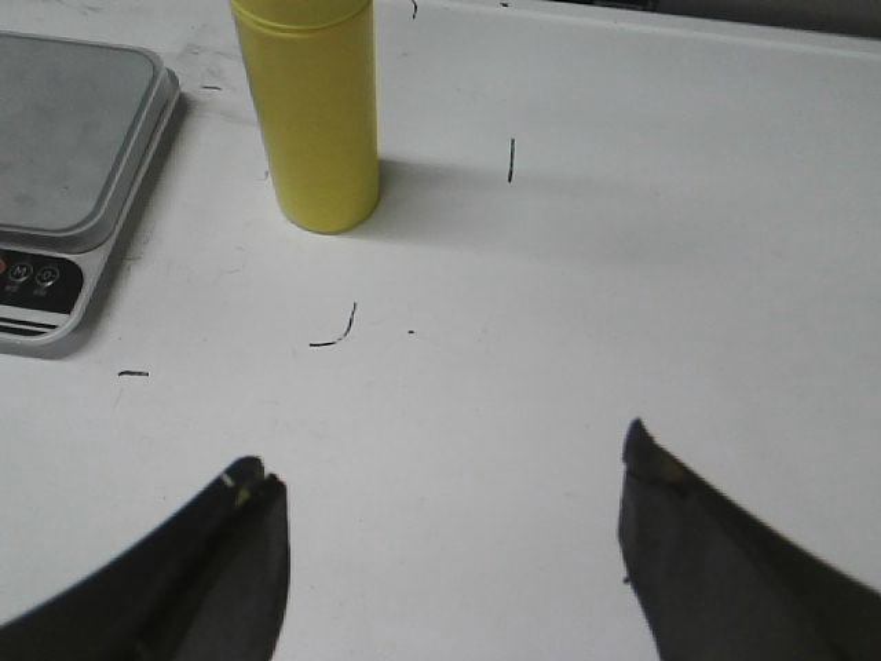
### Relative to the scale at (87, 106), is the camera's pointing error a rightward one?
Yes.

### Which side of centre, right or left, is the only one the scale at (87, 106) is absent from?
Right.

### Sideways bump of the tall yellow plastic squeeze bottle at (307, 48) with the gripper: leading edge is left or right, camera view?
Left.

